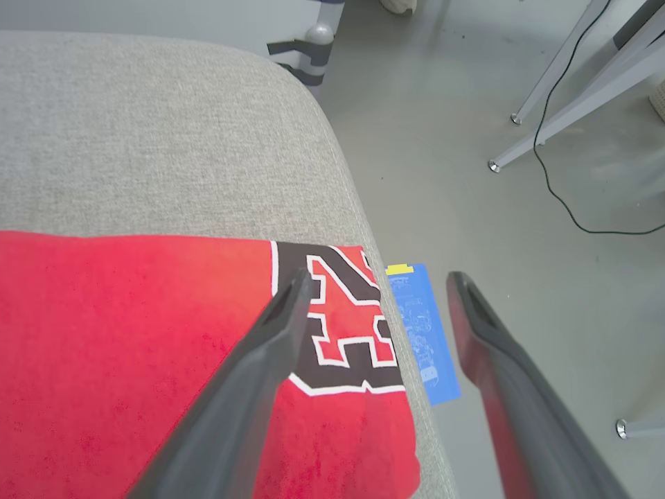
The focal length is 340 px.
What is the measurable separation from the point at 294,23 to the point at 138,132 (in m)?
0.356

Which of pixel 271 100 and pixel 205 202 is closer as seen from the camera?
pixel 205 202

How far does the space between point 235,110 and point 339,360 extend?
200 mm

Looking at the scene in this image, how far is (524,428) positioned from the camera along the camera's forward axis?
6.0 centimetres

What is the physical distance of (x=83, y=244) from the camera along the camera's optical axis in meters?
0.164

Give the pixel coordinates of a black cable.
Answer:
(590,231)

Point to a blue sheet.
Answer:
(422,332)

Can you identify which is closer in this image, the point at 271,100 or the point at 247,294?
the point at 247,294

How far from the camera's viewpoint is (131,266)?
0.164 m

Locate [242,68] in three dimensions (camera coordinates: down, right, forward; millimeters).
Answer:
(-153, -76, 293)

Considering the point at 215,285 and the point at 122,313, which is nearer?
the point at 122,313

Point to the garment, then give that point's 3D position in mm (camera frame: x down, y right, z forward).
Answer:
(97, 347), at (40, -95, 145)

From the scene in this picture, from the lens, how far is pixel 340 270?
21.5 centimetres

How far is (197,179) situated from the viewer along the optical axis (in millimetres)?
226

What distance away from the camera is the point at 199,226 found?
213mm

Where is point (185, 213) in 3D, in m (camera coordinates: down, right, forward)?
(-0.022, -0.088, 0.214)

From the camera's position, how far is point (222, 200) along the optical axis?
0.743 feet

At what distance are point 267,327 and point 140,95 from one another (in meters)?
0.230

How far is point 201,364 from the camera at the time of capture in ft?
0.513

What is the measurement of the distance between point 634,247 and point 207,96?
51.27 inches
